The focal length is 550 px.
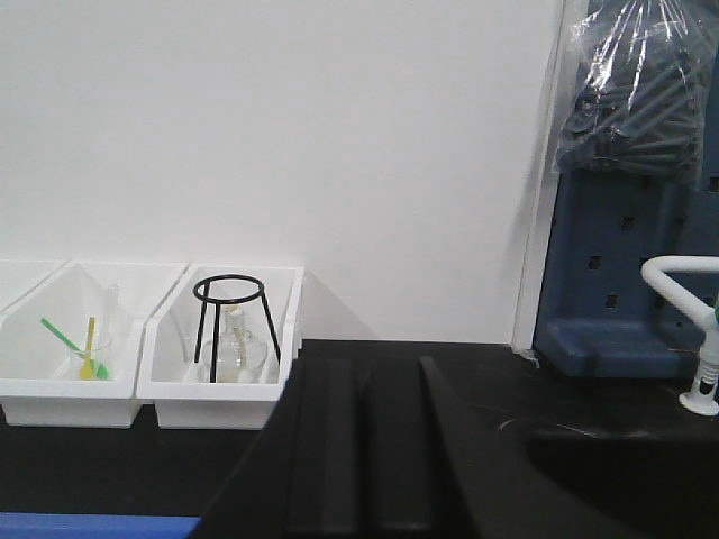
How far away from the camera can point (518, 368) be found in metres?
0.76

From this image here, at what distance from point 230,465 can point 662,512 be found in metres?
0.51

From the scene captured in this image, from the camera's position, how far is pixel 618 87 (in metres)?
0.63

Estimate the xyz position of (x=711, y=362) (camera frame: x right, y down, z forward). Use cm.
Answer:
(42.1, 12.9, 66.0)

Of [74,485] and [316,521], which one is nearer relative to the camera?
[316,521]

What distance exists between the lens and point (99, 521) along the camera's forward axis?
1.448ft

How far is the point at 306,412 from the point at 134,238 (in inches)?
28.72

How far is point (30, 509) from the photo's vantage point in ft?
1.62

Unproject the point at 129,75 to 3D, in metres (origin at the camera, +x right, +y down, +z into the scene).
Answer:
(-0.279, -0.220, 0.688)

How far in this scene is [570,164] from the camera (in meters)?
0.65

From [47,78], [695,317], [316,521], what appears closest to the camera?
[316,521]

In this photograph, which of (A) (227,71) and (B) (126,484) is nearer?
(B) (126,484)

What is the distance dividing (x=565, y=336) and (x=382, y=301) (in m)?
0.25

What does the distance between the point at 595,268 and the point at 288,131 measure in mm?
456

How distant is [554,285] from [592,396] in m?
0.15

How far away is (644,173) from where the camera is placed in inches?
26.28

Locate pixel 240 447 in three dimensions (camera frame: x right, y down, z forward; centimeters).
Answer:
(-12.1, 20.4, 58.5)

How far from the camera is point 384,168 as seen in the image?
73.9 centimetres

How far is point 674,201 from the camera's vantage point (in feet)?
2.40

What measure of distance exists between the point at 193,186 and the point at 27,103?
221 millimetres

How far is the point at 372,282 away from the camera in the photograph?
0.79m

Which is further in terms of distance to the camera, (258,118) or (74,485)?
(258,118)

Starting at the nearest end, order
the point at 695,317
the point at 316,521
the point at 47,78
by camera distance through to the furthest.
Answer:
1. the point at 316,521
2. the point at 695,317
3. the point at 47,78
